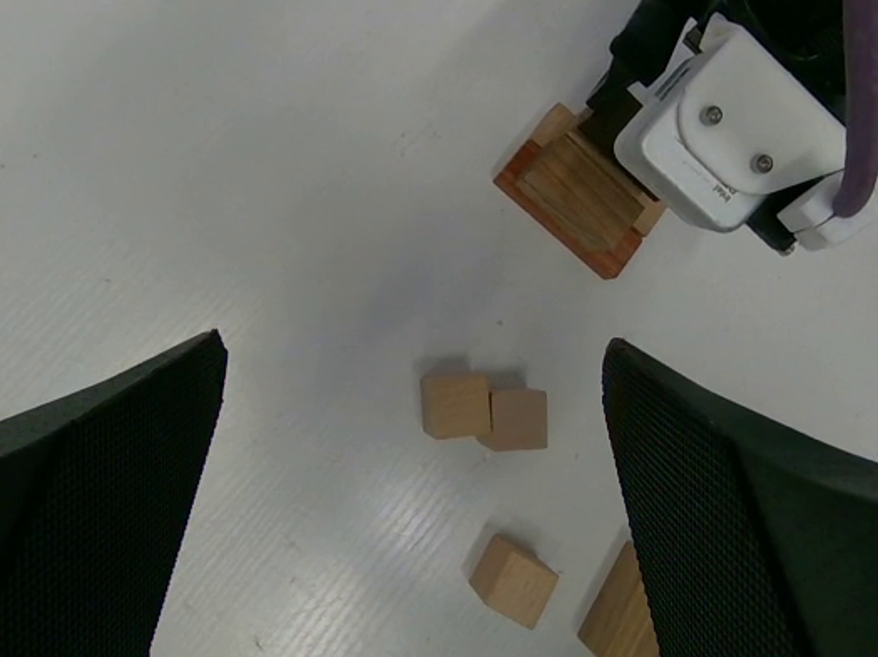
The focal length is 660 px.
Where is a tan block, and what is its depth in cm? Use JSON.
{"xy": [514, 582], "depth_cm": 32.5}
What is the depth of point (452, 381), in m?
0.331
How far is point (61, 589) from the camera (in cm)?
8.7
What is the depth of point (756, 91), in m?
0.177
